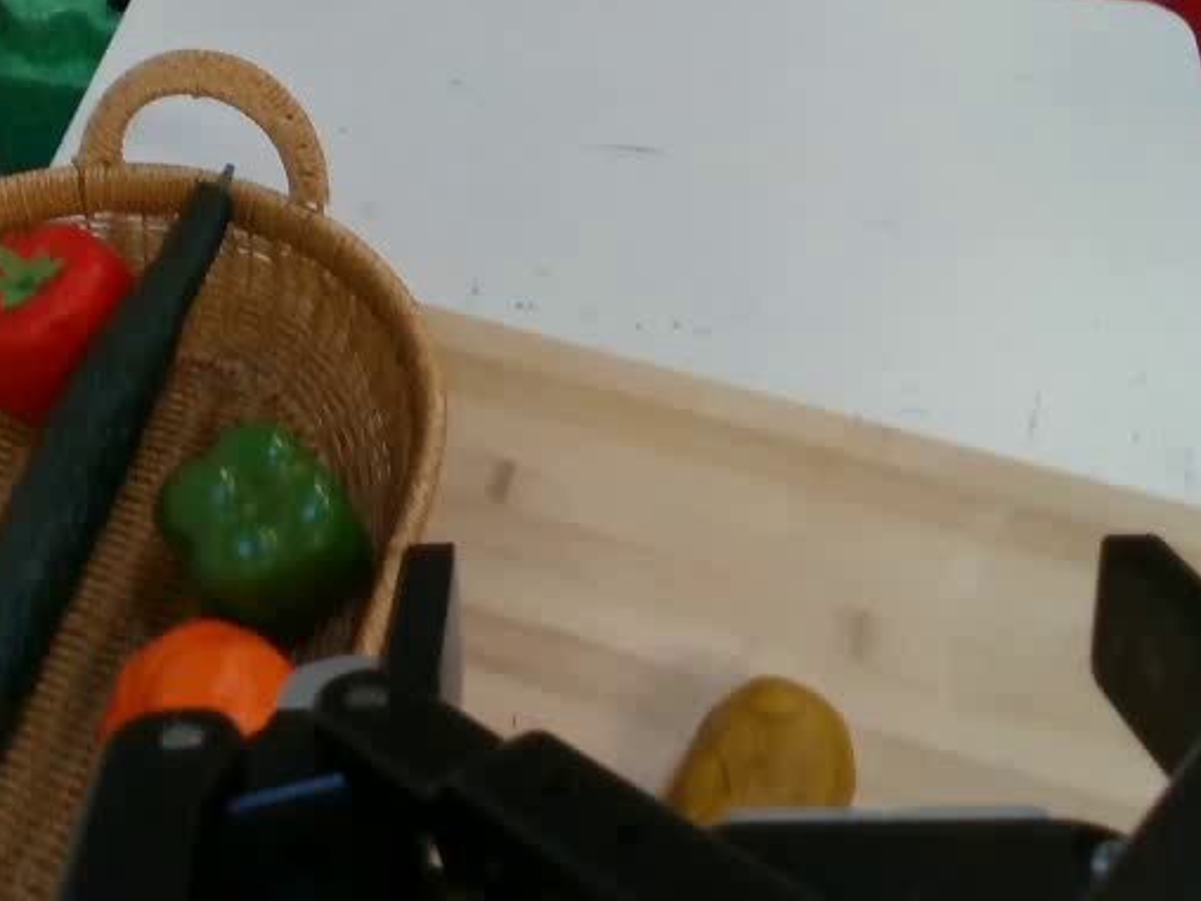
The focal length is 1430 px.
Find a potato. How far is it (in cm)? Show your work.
Position in the image: (771, 750)
Endpoints: (681, 758), (849, 733)
Span in pixels = sqrt((849 - 681)**2 + (758 - 733)**2) = 170 px
Real span ~ 5.6 cm
Distance from the camera = focal length * real span / span in pixels = 1430 * 5.6 / 170 = 47.1 cm
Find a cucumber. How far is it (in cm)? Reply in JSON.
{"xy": [31, 568], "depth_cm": 50.1}
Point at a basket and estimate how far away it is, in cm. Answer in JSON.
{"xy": [374, 358], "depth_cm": 58.2}
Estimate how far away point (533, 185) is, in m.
0.70
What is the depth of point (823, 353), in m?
0.64
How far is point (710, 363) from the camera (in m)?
0.63
